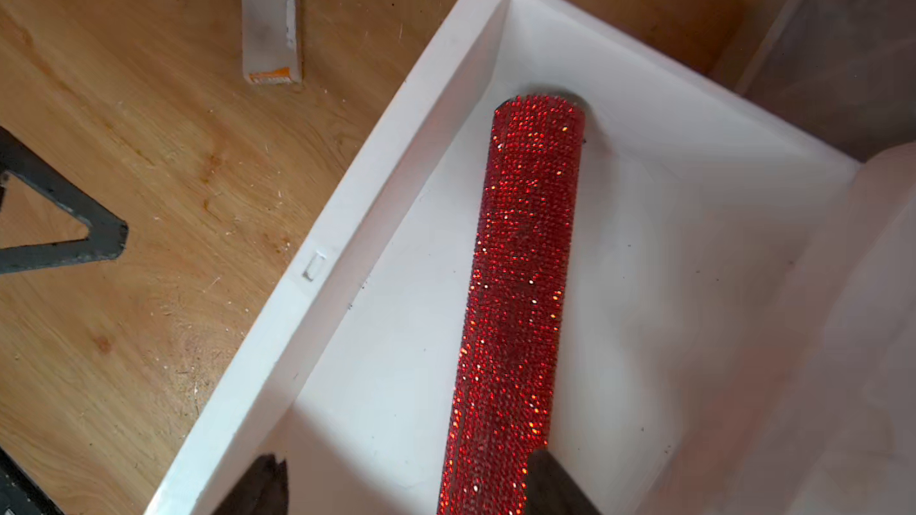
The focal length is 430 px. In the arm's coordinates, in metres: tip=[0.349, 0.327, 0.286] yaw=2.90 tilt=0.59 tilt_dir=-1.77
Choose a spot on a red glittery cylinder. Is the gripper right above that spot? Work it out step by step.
Red glittery cylinder: pixel (511, 331)
Where the gripper would land: (416, 375)
Error right in the picture ≈ 0.037 m
Error up in the picture ≈ 0.024 m
Picture right, in the arm's axes = (cos(yaw), sin(yaw)) = (cos(2.90), sin(2.90)) = (-0.971, 0.239)
Picture up, in the arm's axes = (-sin(yaw), cos(yaw)) = (-0.239, -0.971)
Move = error right · picture right + error up · picture up = 0.037 · (-0.971, 0.239) + 0.024 · (-0.239, -0.971) = (-0.042, -0.014) m
New position = tip + move = (0.349, 0.327) + (-0.042, -0.014) = (0.307, 0.313) m
Length of the move = √((-0.042)² + (-0.014)²) = 0.044 m
Lined up (within 0.02 m)? 0.044 ≥ 0.02, so no
